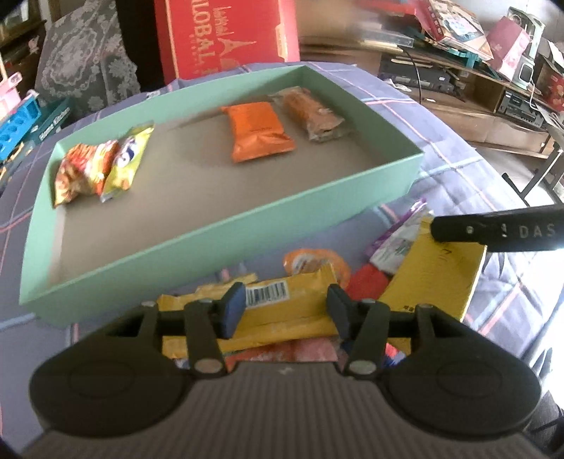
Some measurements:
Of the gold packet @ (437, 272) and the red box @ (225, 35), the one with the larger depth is the red box.
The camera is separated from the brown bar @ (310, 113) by 29.6 cm.
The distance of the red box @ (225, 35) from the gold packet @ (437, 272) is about 64.1 cm.
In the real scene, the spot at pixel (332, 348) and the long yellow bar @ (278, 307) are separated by 4.6 cm, point to point.
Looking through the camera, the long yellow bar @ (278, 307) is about 15.9 cm away.
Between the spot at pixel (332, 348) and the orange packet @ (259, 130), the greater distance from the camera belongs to the orange packet @ (259, 130).
